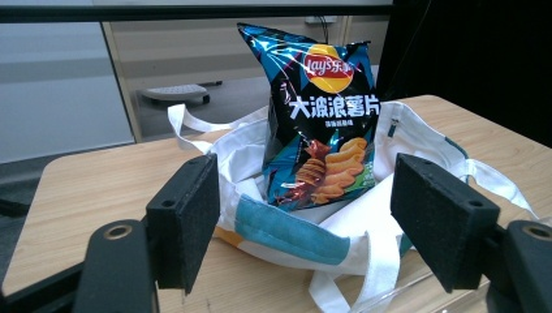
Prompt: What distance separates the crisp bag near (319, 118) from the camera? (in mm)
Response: 287

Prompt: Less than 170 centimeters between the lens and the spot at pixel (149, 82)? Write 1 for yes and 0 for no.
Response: 1

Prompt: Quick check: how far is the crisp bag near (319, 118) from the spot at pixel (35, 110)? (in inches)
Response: 52.6

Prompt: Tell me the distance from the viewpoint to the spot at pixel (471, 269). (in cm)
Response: 7.0

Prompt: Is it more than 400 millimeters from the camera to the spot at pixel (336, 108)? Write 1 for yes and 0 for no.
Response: 0

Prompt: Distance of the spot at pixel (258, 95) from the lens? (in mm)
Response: 2081

